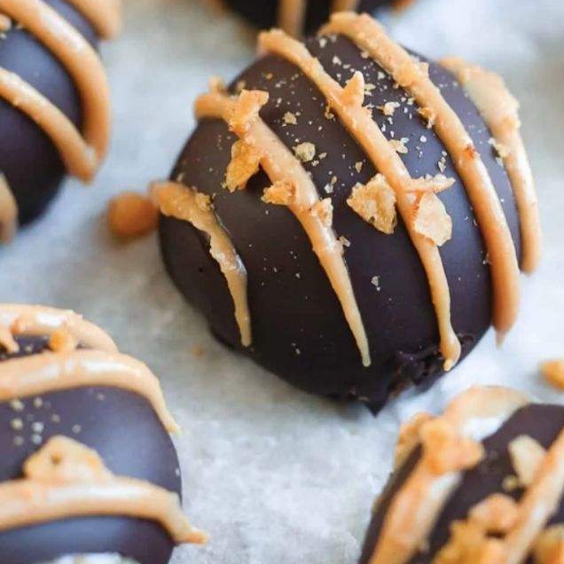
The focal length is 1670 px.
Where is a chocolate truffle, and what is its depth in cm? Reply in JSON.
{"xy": [351, 211], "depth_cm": 15.6}
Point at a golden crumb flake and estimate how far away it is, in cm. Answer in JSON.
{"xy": [375, 203], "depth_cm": 15.5}
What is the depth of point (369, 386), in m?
0.166
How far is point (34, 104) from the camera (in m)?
0.168
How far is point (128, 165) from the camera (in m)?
0.191
